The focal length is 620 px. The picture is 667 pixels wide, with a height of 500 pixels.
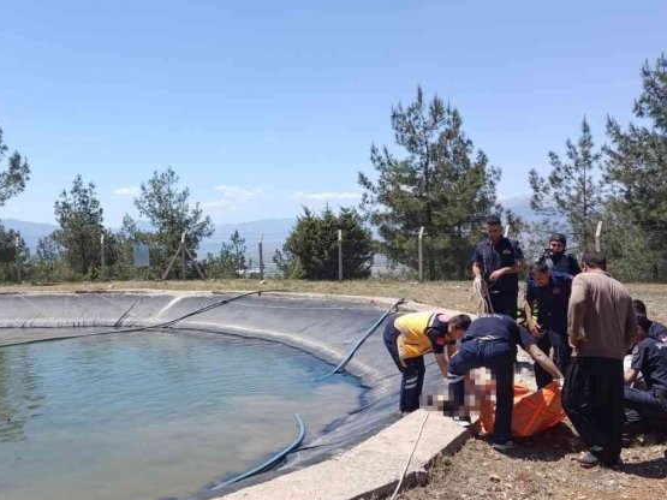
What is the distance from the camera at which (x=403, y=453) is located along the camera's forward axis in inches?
185

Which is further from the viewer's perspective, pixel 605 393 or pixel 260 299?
pixel 260 299

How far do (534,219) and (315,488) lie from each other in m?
20.3

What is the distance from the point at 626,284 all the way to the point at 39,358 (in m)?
15.1

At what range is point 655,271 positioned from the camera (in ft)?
60.4

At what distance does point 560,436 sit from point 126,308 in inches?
531

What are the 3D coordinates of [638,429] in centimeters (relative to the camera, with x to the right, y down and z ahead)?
(256, 152, 551)

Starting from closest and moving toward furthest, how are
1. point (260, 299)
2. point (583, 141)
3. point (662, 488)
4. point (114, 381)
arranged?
point (662, 488) < point (114, 381) < point (260, 299) < point (583, 141)

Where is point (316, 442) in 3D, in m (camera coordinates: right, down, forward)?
(-0.19, 2.04, 6.56)

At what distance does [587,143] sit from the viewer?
907 inches

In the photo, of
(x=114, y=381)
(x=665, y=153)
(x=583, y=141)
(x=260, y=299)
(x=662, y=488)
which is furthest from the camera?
(x=583, y=141)

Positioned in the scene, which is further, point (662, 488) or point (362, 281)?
point (362, 281)

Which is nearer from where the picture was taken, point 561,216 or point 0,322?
point 0,322

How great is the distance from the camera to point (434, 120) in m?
23.0

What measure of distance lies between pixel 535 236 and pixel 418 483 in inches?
731

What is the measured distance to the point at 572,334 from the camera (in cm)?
476

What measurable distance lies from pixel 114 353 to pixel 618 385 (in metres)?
9.73

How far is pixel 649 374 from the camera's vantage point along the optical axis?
5755mm

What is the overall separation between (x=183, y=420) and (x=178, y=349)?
17.1 ft

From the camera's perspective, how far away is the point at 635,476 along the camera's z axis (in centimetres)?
466

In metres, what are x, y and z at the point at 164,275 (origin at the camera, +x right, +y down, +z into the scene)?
(-6.08, 0.93, 21.76)

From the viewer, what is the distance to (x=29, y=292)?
17712mm

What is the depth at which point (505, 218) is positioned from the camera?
22443 mm
